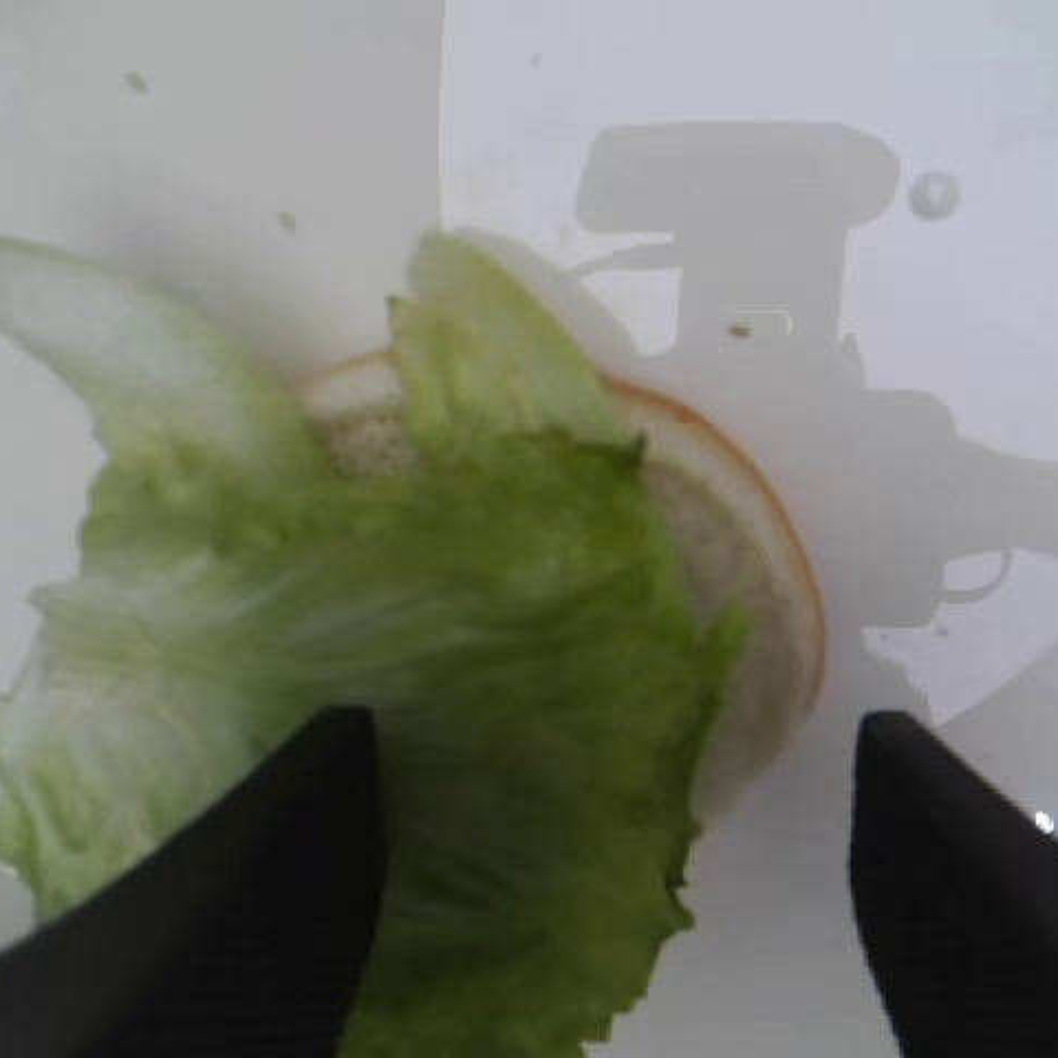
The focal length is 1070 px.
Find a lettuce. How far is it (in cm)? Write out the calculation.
Pixel: (488, 596)
Endpoints: (34, 645), (739, 645)
Size in pixels = 739 - 34 = 705 px
Physical size: about 8.4 cm
Depth = focal length * physical size / size in pixels = 1070 * 8.4 / 705 = 12.7 cm
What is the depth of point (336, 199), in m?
0.14
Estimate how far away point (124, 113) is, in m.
0.14
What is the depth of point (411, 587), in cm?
12.3
